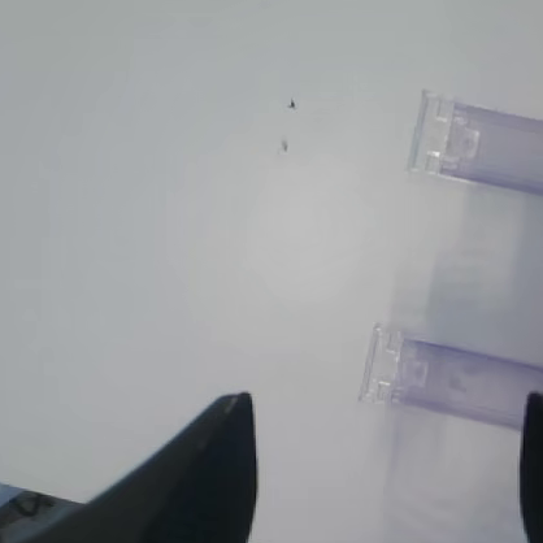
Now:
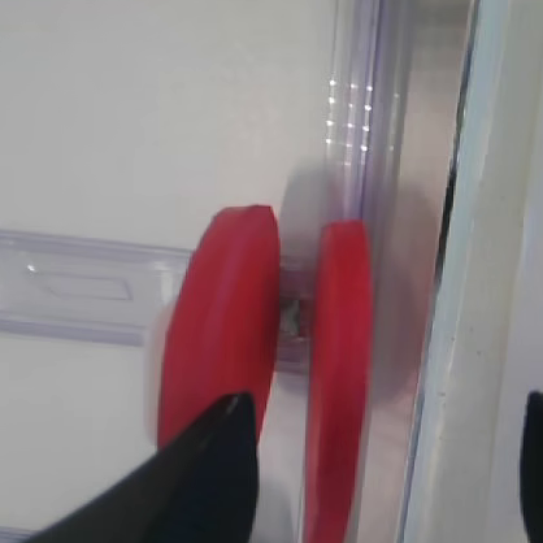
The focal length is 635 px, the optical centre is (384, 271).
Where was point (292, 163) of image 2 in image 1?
out of view
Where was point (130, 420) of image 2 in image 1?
out of view
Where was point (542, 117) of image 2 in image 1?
out of view
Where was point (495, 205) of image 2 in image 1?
out of view
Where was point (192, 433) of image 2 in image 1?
on the gripper
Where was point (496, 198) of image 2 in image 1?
out of view
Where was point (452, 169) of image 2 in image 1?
out of view
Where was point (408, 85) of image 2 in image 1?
out of view
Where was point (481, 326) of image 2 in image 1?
out of view
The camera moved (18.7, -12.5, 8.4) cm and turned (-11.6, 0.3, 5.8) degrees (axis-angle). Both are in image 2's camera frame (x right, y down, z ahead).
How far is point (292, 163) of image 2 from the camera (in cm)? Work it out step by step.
In image 1: out of view, so can't triangulate
Depth: about 19.1 cm
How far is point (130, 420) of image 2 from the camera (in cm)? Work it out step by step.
In image 1: out of view, so can't triangulate
Depth: about 22.0 cm
